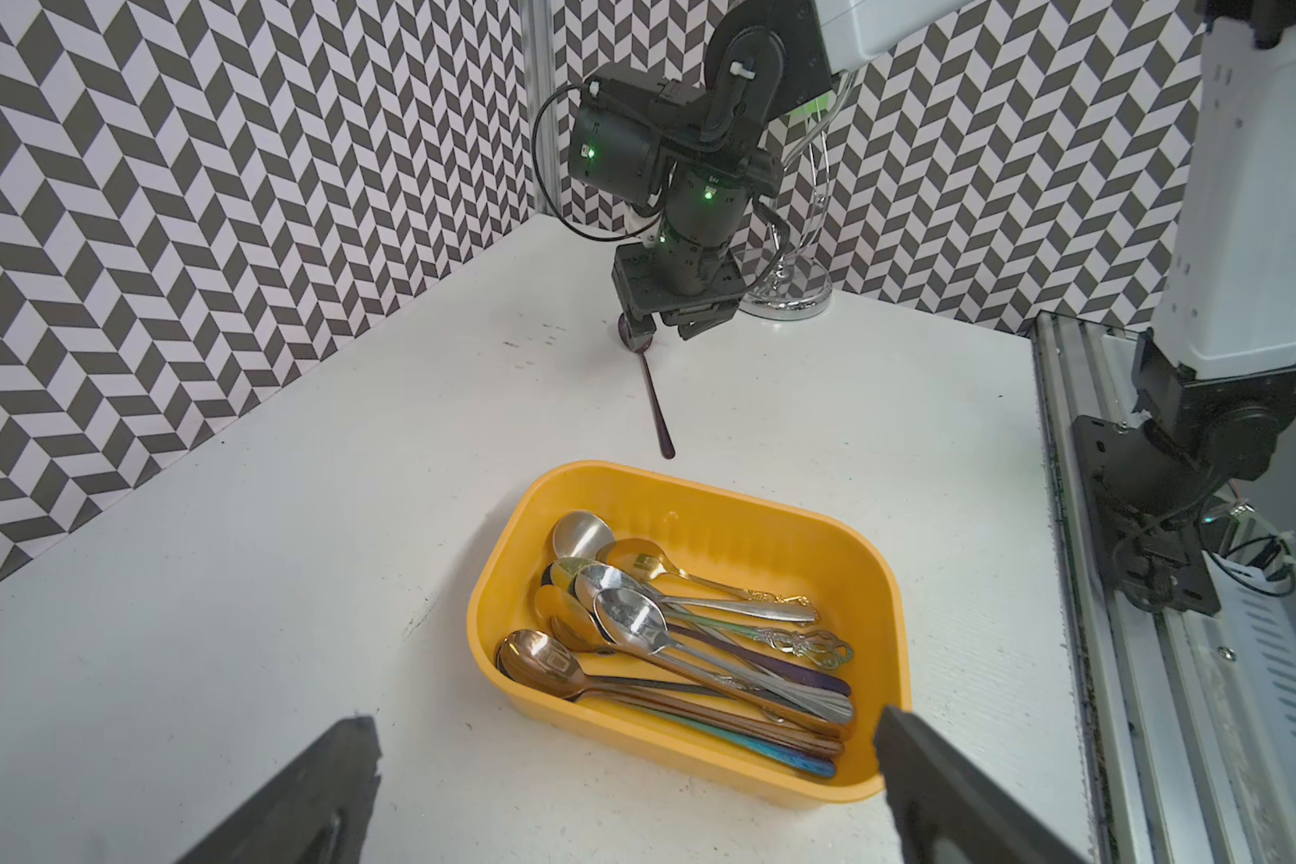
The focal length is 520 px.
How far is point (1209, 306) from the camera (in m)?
0.31
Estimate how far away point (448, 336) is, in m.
0.60
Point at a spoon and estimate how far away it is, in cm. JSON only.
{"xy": [661, 424], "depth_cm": 49.1}
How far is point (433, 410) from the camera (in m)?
0.51
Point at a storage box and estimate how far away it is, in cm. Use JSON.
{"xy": [744, 541], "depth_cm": 37.1}
